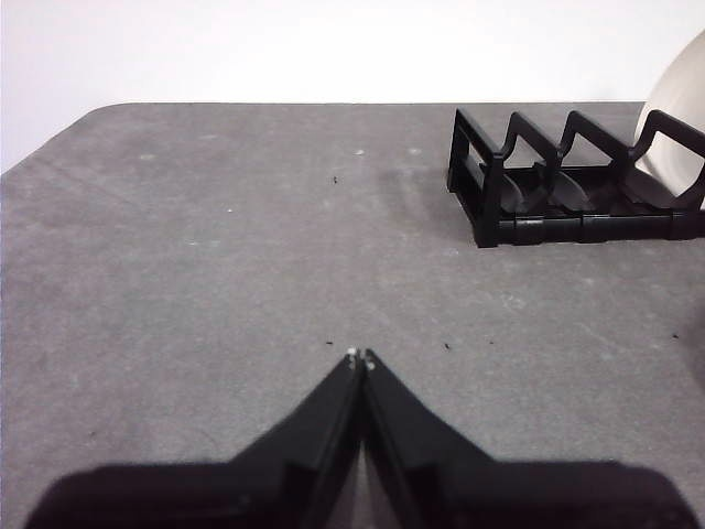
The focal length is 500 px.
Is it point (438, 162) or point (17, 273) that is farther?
point (438, 162)

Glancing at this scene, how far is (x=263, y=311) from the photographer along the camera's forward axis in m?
0.337

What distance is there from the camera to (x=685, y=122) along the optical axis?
477 millimetres

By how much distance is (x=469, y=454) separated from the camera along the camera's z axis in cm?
8.0

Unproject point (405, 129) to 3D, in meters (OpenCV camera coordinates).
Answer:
(0.058, -0.175, 0.645)

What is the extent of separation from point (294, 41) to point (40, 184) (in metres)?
0.381

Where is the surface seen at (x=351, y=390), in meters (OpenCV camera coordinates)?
(-0.002, 0.027, 0.107)

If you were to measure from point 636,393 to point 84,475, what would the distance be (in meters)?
0.293

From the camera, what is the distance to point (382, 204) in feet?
1.543

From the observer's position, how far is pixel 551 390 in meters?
0.281

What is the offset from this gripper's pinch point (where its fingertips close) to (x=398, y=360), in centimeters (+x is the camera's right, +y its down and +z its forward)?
(2.3, 3.0, 16.6)

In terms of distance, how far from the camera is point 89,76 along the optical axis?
703 millimetres

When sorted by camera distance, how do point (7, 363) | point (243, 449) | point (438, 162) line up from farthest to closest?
point (438, 162), point (7, 363), point (243, 449)

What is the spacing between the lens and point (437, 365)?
29.6 cm

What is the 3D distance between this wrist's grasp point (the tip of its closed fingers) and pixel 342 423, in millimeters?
39

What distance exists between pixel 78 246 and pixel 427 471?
0.415 metres

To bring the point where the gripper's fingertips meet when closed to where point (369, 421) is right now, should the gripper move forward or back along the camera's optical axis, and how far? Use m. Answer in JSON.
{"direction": "back", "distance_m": 0.028}

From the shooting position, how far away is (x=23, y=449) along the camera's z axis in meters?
0.247

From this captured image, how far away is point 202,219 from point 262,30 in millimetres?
376

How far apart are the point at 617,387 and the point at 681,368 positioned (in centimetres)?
4.6

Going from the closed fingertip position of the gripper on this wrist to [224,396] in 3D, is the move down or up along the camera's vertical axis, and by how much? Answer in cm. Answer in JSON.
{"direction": "down", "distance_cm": 4.5}

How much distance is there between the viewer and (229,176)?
516 mm

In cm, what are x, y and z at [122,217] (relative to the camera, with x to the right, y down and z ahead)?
(-20.9, -4.2, 44.1)

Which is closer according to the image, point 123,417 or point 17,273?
point 123,417

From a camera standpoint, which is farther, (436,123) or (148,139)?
(436,123)

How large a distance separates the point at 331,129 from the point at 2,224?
370 millimetres

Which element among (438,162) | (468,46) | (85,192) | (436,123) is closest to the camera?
(85,192)
